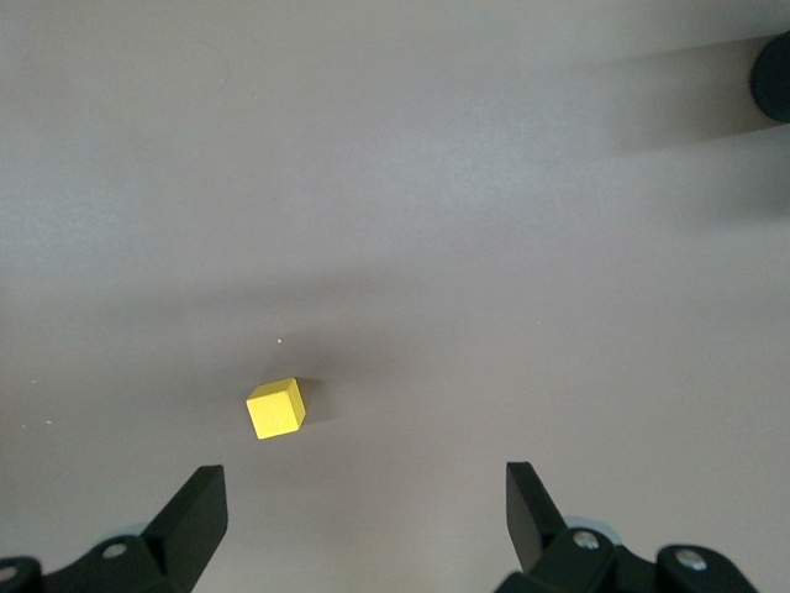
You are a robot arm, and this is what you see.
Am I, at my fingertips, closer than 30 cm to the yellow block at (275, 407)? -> No.
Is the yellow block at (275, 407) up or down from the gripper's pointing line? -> Down.
